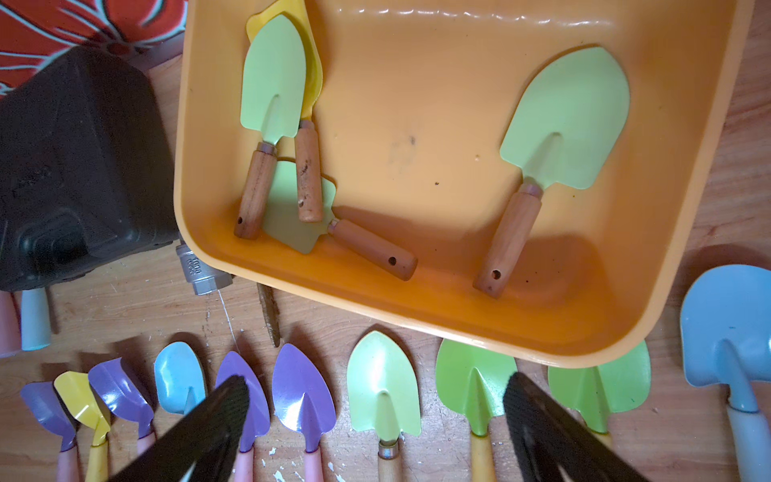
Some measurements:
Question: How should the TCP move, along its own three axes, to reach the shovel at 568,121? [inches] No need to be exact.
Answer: right: 6 in / up: 3 in / forward: 7 in

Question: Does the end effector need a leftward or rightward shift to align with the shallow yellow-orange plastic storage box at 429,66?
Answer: right

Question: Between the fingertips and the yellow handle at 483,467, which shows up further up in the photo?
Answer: the fingertips

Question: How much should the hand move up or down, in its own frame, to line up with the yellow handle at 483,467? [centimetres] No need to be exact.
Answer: down: 19 cm

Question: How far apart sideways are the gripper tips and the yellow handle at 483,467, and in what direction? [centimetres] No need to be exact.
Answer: right: 9 cm

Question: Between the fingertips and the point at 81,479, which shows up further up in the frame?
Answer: the fingertips

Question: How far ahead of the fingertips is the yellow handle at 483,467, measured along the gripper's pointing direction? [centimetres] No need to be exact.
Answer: ~6 cm

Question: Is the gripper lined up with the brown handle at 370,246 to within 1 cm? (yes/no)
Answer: no

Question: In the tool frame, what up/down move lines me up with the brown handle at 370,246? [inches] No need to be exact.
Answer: down: 1 in

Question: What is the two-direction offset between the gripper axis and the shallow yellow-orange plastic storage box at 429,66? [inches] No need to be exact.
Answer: right: 2 in / up: 4 in

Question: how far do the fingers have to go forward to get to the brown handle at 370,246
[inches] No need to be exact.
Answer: ~6 in

